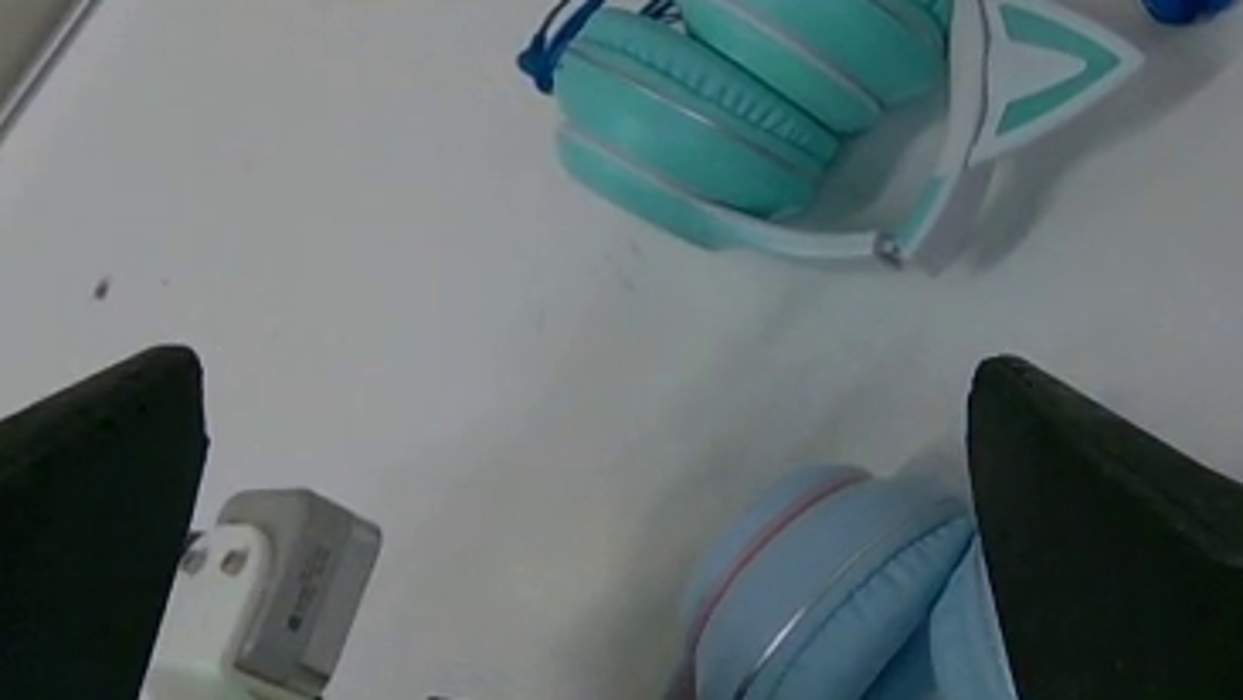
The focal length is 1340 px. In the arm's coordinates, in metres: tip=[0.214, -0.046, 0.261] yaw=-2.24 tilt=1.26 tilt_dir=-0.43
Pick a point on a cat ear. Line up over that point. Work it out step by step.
Cat ear: pixel (1057, 62)
Spot straight below the gripper: (1182, 535)
Error right in the picture ≈ -0.009 m
Error up in the picture ≈ 0.121 m
Picture right, in the arm's axes = (cos(yaw), sin(yaw)) = (cos(-2.24), sin(-2.24)) = (-0.620, -0.784)
Picture up, in the arm's axes = (-sin(yaw), cos(yaw)) = (0.784, -0.620)
Move = error right × picture right + error up × picture up = -0.009 × (-0.620, -0.784) + 0.121 × (0.784, -0.620) = (0.100, -0.068) m
Goal = tip + move = (0.214, -0.046) + (0.100, -0.068) = (0.314, -0.114) m
Length of the move = √(0.100² + (-0.068)²) = 0.121 m
Lined up to begin with (within 0.02 m)? 0.121 ≥ 0.02, so no
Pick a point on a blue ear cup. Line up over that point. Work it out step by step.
Blue ear cup: pixel (823, 1)
Spot straight below the gripper: (1182, 535)
Error right in the picture ≈ -0.059 m
Error up in the picture ≈ 0.139 m
Picture right, in the arm's axes = (cos(yaw), sin(yaw)) = (cos(-2.24), sin(-2.24)) = (-0.620, -0.784)
Picture up, in the arm's axes = (-sin(yaw), cos(yaw)) = (0.784, -0.620)
Move = error right × picture right + error up × picture up = -0.059 × (-0.620, -0.784) + 0.139 × (0.784, -0.620) = (0.146, -0.040) m
Goal = tip + move = (0.214, -0.046) + (0.146, -0.040) = (0.360, -0.086) m
Length of the move = √(0.146² + (-0.040)²) = 0.151 m
Lined up to begin with (within 0.02 m)? 0.151 ≥ 0.02, so no
